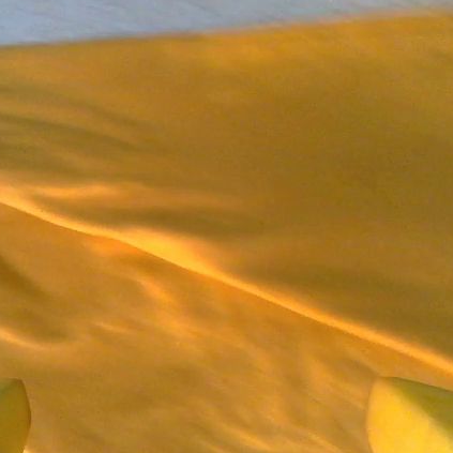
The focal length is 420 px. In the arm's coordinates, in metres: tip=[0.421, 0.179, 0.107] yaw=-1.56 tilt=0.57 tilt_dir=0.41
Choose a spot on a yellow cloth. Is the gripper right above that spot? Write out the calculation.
Yellow cloth: at (194, 235)
Where the gripper would land: (245, 335)
Offset right in the picture ≈ -0.024 m
Offset up in the picture ≈ 0.044 m
Picture right, in the arm's axes = (cos(yaw), sin(yaw)) = (cos(-1.56), sin(-1.56)) = (0.011, -1.000)
Picture up, in the arm's axes = (-sin(yaw), cos(yaw)) = (1.000, 0.011)
Move = offset right × picture right + offset up × picture up = -0.024 × (0.011, -1.000) + 0.044 × (1.000, 0.011) = (0.044, 0.024) m
Target = tip + move = (0.421, 0.179) + (0.044, 0.024) = (0.465, 0.203) m
Distance to move = √(0.044² + 0.024²) = 0.050 m
Lined up (within 0.02 m)? 0.050 ≥ 0.02, so no
